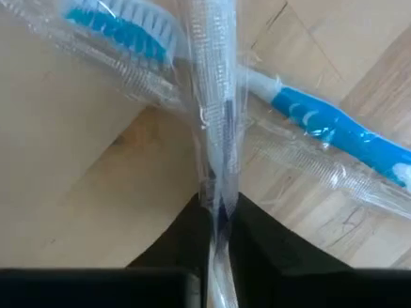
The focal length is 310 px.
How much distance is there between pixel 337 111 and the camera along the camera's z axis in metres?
0.101

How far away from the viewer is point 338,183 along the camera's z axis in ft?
0.370

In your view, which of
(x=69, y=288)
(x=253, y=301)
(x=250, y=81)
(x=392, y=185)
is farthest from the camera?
(x=392, y=185)

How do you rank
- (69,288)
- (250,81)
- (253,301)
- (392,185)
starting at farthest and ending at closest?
1. (392,185)
2. (250,81)
3. (253,301)
4. (69,288)

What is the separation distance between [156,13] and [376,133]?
0.277ft

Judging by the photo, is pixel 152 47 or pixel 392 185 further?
pixel 392 185

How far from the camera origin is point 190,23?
3.40 inches

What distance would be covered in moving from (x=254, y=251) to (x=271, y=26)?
63 mm

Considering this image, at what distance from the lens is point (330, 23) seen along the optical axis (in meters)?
0.093

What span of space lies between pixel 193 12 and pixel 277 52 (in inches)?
1.10

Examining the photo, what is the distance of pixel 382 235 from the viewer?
5.02 inches

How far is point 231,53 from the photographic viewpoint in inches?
3.55

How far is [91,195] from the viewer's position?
9.7 centimetres

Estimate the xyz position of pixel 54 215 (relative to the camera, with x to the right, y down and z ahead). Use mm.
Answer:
(-49, 20, 96)

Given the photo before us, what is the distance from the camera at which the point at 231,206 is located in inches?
3.70

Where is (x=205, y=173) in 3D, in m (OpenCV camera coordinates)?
(0.000, 0.006, 0.102)

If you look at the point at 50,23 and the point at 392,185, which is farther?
the point at 392,185

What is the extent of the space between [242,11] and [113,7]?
3.6 centimetres

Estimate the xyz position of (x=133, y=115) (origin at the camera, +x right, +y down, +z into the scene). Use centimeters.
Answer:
(-2.2, -1.1, 9.1)

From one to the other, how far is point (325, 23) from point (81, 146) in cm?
8.2

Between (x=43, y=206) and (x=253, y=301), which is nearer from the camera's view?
(x=253, y=301)

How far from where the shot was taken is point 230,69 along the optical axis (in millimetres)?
92

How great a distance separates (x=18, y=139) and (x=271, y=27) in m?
0.081
